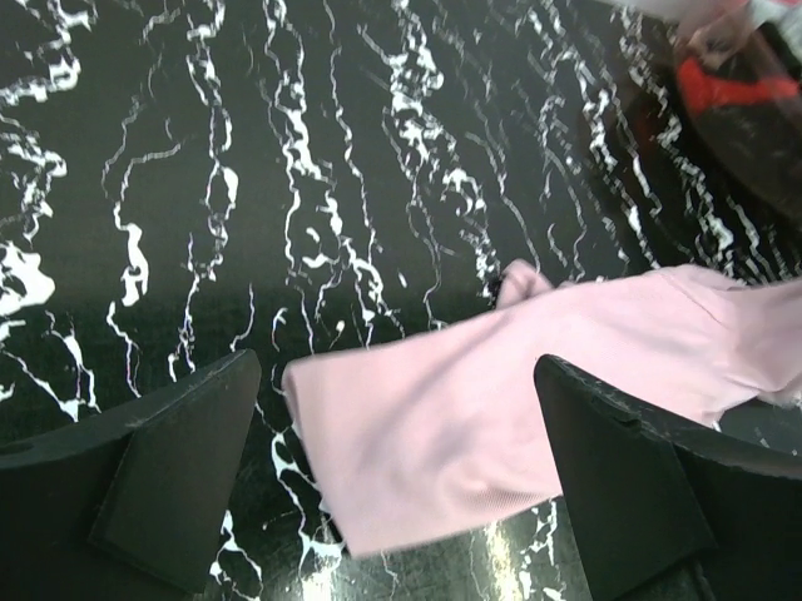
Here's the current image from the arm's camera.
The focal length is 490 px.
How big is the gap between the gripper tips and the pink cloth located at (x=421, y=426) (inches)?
5.9 inches
